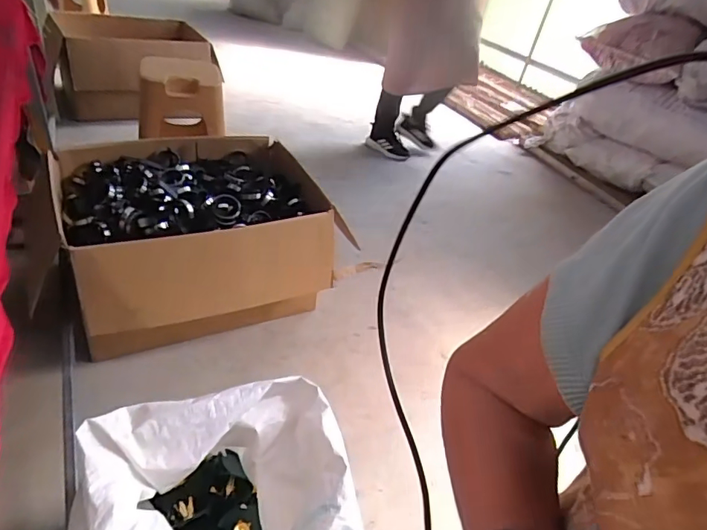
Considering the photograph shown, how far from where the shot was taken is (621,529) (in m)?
0.207

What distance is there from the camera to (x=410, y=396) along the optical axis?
1.370 meters

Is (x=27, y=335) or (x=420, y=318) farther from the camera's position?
(x=420, y=318)

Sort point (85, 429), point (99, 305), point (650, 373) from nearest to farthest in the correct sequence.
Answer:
point (650, 373) < point (85, 429) < point (99, 305)

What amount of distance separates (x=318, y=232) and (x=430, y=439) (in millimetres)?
626

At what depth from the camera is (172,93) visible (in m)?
1.784

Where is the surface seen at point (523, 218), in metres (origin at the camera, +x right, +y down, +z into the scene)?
(0.751, -0.206, 2.154)

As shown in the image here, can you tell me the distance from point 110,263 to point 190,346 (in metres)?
0.367

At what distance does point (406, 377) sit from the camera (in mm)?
1406

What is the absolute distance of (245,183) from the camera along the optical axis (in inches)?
58.77

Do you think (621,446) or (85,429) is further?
(85,429)

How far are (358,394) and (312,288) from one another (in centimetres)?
32.4

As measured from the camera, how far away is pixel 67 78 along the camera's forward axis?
238.3cm

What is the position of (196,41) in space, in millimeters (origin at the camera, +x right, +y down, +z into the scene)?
(-803, -1140, 2486)

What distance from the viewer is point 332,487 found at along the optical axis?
0.642m

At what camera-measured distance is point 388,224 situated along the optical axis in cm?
221.3

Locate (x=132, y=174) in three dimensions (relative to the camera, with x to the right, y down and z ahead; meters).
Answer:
(-0.630, -0.258, 1.391)

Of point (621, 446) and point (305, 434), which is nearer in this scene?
point (621, 446)

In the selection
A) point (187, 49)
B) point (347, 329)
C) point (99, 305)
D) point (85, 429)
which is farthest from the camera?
point (187, 49)

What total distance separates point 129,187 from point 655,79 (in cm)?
246.9

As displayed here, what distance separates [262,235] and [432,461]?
2.356 feet

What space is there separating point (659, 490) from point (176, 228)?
1170 millimetres

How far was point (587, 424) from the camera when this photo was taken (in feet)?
0.794
